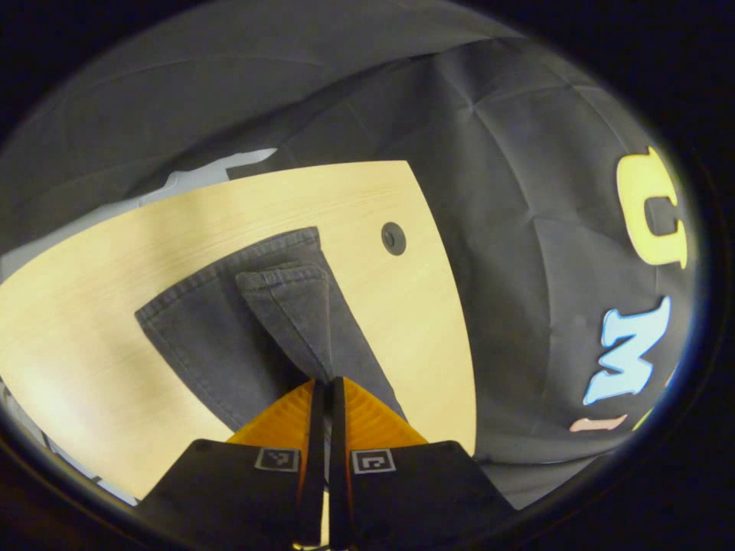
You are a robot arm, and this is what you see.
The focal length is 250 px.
Q: distance between the spot at pixel 367,412 and the jeans at 207,336?
[A] 9.9 centimeters
[B] 14.2 centimeters
[C] 29.0 centimeters
[D] 20.3 centimeters
D
Is the jeans at 207,336 more remote from the camera than the spot at pixel 404,207?
[A] No
[B] Yes
A
I need to know which is nearer the camera, the spot at pixel 308,241 or the spot at pixel 233,408.
[A] the spot at pixel 308,241
[B] the spot at pixel 233,408
B
which is nearer, the spot at pixel 437,383 or the spot at pixel 367,412
[A] the spot at pixel 437,383
[B] the spot at pixel 367,412
B
Guess how far the spot at pixel 352,219 is from the lens.
[A] 40.7 centimeters
[B] 67.0 centimeters
A
